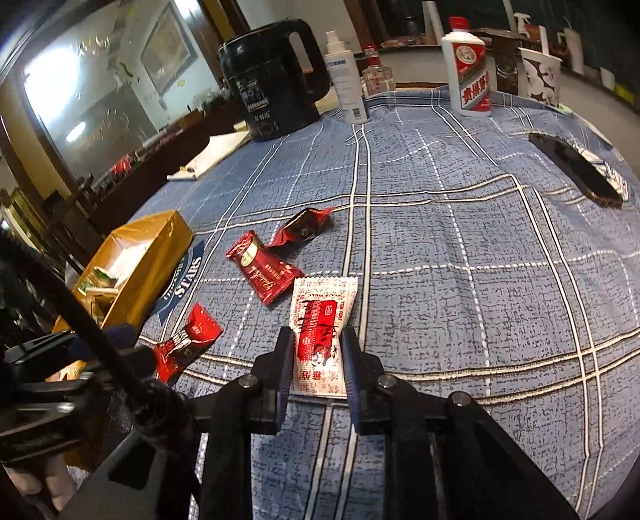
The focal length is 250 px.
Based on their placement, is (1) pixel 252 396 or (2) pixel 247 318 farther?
(2) pixel 247 318

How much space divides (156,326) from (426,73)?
5.171ft

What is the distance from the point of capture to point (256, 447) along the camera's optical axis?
0.10m

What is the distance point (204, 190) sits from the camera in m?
0.36

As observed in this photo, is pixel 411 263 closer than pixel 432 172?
Yes

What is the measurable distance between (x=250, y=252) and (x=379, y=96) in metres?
0.37

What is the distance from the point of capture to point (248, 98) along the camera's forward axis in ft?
1.19

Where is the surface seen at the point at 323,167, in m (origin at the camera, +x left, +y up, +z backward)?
(-0.007, 0.124, -0.277)

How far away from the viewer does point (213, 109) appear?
1224 mm

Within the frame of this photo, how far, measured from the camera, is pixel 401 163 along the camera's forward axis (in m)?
0.23

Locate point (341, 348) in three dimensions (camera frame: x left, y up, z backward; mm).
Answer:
(-11, -37, -113)

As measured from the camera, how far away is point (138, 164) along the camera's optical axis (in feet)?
3.37

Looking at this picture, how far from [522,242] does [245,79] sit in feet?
1.57

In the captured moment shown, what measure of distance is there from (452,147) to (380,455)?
0.26 meters

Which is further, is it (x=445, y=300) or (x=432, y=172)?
(x=432, y=172)

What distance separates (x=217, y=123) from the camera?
1258mm

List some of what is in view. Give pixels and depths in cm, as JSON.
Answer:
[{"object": "blue plaid-clothed counter", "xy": [460, 248], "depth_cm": 14.6}]

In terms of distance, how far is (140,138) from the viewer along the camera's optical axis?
3.09 m
